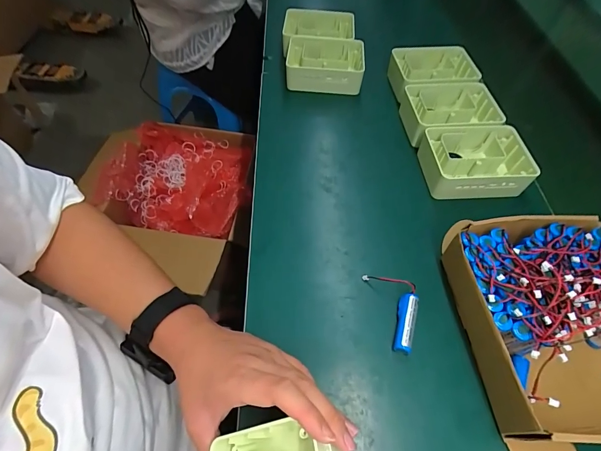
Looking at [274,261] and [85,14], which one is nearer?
[274,261]

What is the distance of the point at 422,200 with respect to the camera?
51.4 cm

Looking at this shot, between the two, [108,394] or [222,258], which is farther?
[222,258]

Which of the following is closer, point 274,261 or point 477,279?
point 477,279

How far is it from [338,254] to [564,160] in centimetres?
124.3

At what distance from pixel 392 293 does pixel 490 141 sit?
0.31 meters

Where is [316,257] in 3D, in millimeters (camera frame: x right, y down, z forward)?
(21, 43, 451)

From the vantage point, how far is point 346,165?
0.55m

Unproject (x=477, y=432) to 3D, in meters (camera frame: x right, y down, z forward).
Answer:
(0.177, 0.207, 0.338)

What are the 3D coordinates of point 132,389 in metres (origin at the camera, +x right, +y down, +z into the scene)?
(-0.182, 0.178, 0.366)

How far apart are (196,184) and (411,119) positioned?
24.04 inches

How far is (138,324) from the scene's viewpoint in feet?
1.12

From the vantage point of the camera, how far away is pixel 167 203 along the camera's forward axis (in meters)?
1.01

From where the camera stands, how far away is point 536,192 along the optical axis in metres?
0.50

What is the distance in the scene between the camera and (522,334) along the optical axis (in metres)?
0.33

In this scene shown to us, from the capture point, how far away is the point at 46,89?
1.68m

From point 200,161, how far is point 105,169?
0.27 metres

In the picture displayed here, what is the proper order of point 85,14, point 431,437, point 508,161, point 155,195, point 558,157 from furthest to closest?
1. point 85,14
2. point 558,157
3. point 155,195
4. point 508,161
5. point 431,437

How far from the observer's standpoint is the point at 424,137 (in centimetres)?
53.0

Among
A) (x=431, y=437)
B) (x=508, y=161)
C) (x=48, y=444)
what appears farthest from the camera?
(x=508, y=161)

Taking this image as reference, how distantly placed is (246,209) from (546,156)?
3.841 ft

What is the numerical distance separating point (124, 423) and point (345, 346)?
0.24 m

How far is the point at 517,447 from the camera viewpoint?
0.33 metres
